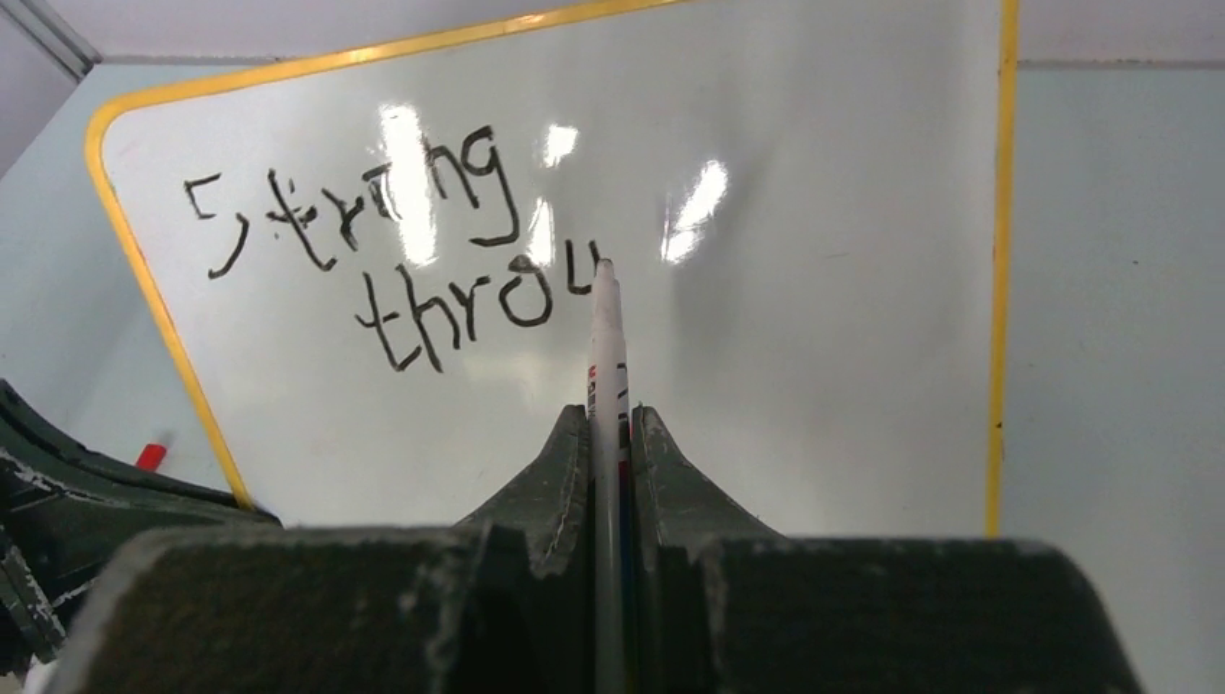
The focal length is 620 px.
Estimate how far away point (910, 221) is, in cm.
24.2
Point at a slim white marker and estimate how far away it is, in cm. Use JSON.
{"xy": [605, 382], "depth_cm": 13.8}
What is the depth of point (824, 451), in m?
0.274
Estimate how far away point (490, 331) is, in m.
0.263
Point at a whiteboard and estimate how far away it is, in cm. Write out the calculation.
Location: (367, 198)
Endpoints: (133, 266), (996, 266)
Apparent span = 996 - 133 = 863 px
Actual span ~ 35.0 cm
Distance from the camera = focal length * actual span / apparent span = 620 * 35.0 / 863 = 25.1 cm
